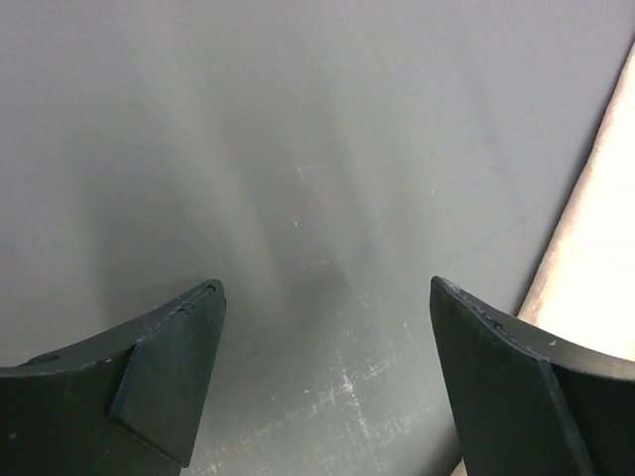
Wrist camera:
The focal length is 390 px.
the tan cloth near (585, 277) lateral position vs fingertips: Right 16 centimetres
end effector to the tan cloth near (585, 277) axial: 5 centimetres
